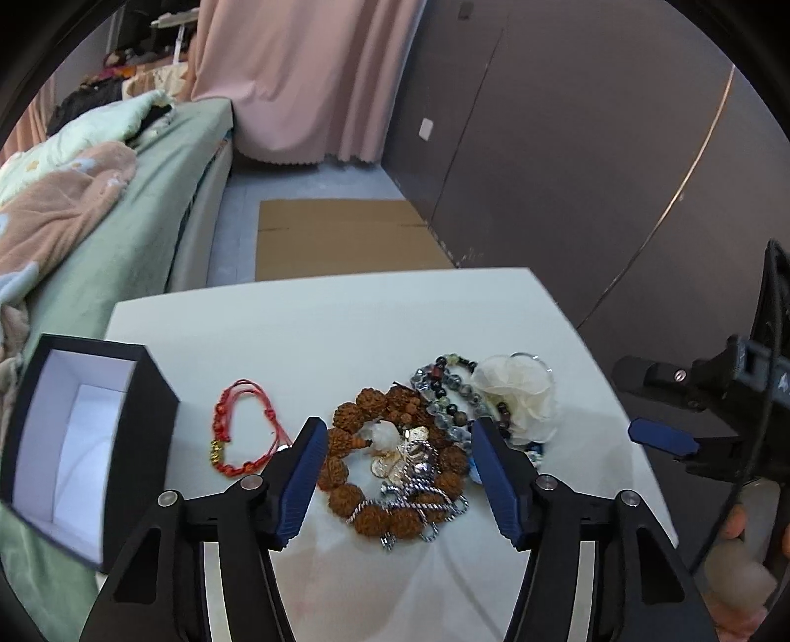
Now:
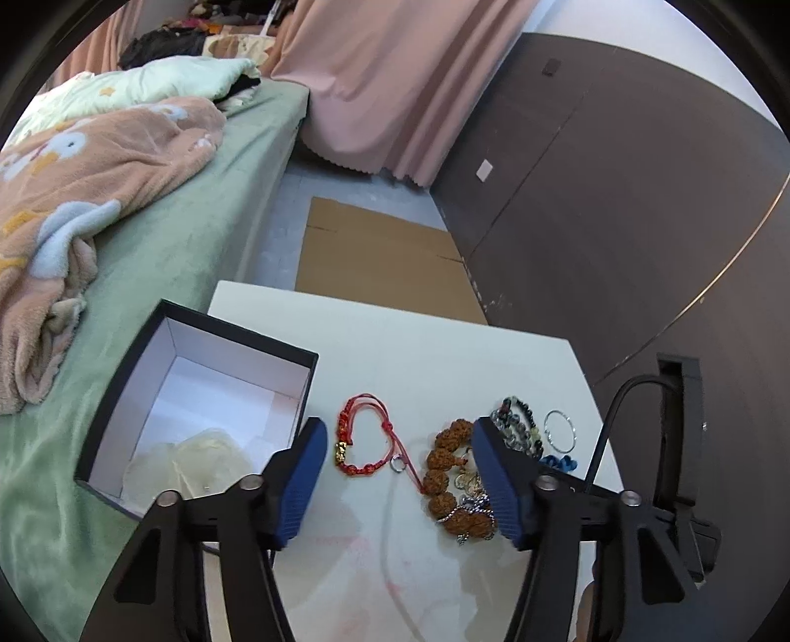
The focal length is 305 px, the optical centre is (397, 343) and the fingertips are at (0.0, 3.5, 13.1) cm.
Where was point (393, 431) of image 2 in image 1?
[276, 419]
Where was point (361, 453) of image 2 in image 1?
[240, 450]
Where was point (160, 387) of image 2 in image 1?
[69, 416]
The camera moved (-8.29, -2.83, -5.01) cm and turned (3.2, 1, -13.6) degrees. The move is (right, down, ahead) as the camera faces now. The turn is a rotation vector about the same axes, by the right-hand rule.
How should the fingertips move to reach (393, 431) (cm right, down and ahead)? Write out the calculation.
Match in image 1: (276, 419)
Lens distortion: small
Without the rotation = (276, 419) rotated by (-3.2, -1, 13.6) degrees = (251, 406)
Parallax in x = 251 − 393 = -142 px
Pixels from centre = 251 − 397 = -146 px
Depth = (focal length × move right − pixels from centre × move ahead) / parallax = (305 × (-8.29) − (-146) × (-5.01)) / (-142) = (-2528.45 − 731.46) / (-142) = -3259.91 / (-142) = 23.0 cm
Right of the camera ≈ -0.3 cm
Down from the camera ≈ 6.9 cm
From the fingertips = (right, down, depth) − fingertips = (-0.3, 6.9, 23.0) − (0.0, 3.5, 13.1) = (-0.3, 3.4, 9.9) cm
Is that point where the fingertips would close? no
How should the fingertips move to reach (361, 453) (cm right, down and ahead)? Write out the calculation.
Match in image 1: (240, 450)
Lens distortion: too large to triangulate
Estimated depth ≈ 20.0 cm
Right of the camera ≈ -2.5 cm
Down from the camera ≈ 7.6 cm
From the fingertips = (right, down, depth) − fingertips = (-2.5, 7.6, 20.0) − (0.0, 3.5, 13.1) = (-2.5, 4.1, 6.9) cm
Is that point where the fingertips would close? no
